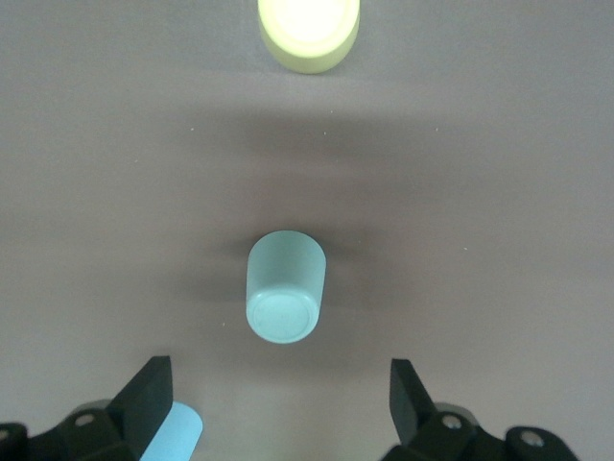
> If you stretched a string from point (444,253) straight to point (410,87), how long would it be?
6.1 inches
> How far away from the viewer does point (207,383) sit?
16.7 inches
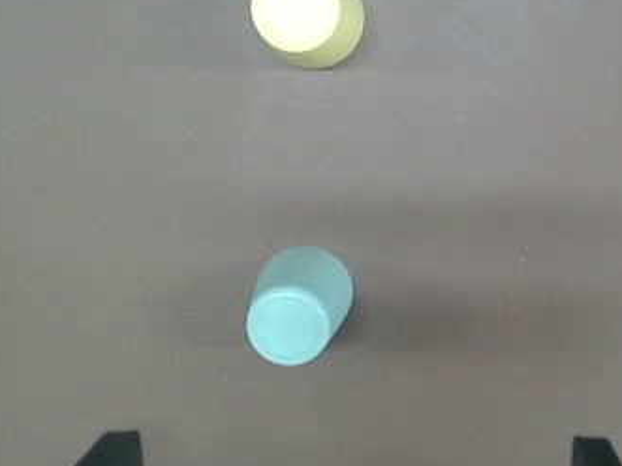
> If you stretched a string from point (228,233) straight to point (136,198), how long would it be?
3.0 inches
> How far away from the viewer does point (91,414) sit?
24.9 inches
